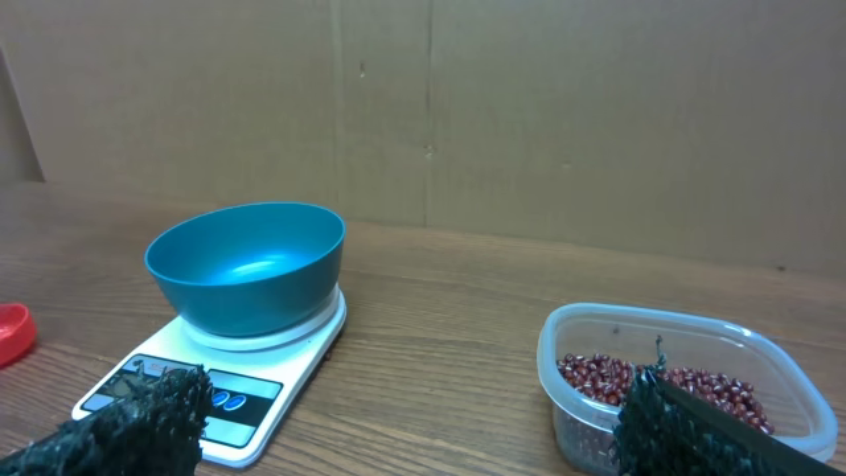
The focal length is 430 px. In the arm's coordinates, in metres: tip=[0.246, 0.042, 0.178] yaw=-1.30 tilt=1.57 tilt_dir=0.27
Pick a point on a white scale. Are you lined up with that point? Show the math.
White scale: at (259, 368)
Going straight down, the gripper lands: below the image
Offset right in the image ≈ -0.128 m
Offset up in the image ≈ 0.194 m
Image right, in the arm's axes = (cos(yaw), sin(yaw)) = (cos(-1.30), sin(-1.30)) = (0.267, -0.964)
Image up, in the arm's axes = (-sin(yaw), cos(yaw)) = (0.964, 0.267)
Move = offset right × image right + offset up × image up = -0.128 × (0.267, -0.964) + 0.194 × (0.964, 0.267) = (0.153, 0.175) m
New position = tip + move = (0.246, 0.042) + (0.153, 0.175) = (0.399, 0.217) m
Distance to move = √(0.153² + 0.175²) = 0.232 m
Lined up (within 0.02 m)? 0.232 ≥ 0.02, so no
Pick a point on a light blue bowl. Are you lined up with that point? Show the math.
Light blue bowl: at (245, 263)
Going straight down, the gripper lands: below the image
Offset right in the image ≈ -0.184 m
Offset up in the image ≈ 0.321 m
Image right, in the arm's axes = (cos(yaw), sin(yaw)) = (cos(-1.30), sin(-1.30)) = (0.267, -0.964)
Image up, in the arm's axes = (-sin(yaw), cos(yaw)) = (0.964, 0.267)
Move = offset right × image right + offset up × image up = -0.184 × (0.267, -0.964) + 0.321 × (0.964, 0.267) = (0.260, 0.263) m
New position = tip + move = (0.246, 0.042) + (0.260, 0.263) = (0.506, 0.305) m
Distance to move = √(0.260² + 0.263²) = 0.370 m
Lined up (within 0.02 m)? 0.370 ≥ 0.02, so no
